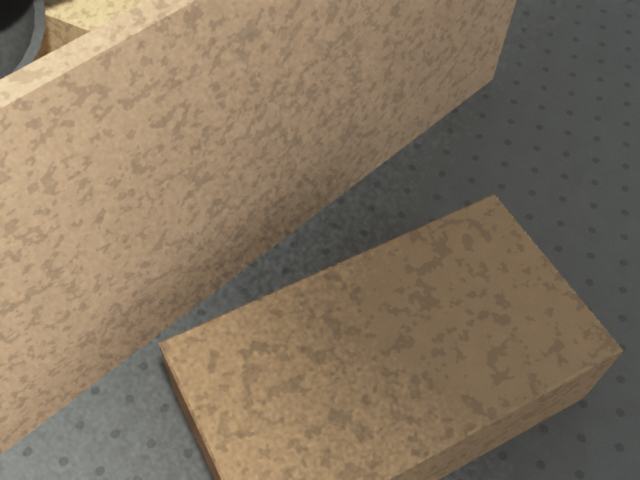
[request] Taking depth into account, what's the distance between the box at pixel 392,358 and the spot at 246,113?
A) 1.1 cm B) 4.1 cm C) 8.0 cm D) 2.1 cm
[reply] C
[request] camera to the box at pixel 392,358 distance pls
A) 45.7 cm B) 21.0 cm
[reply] B
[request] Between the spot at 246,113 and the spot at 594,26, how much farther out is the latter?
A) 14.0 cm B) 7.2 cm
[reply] A
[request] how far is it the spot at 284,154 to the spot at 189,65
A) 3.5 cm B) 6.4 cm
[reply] B
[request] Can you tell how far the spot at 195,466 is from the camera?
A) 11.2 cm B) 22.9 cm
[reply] B
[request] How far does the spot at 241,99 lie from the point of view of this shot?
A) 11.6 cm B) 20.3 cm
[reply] B
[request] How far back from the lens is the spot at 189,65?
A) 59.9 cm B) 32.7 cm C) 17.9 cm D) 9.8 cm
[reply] C
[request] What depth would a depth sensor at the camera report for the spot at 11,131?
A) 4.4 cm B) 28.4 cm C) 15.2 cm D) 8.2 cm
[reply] C
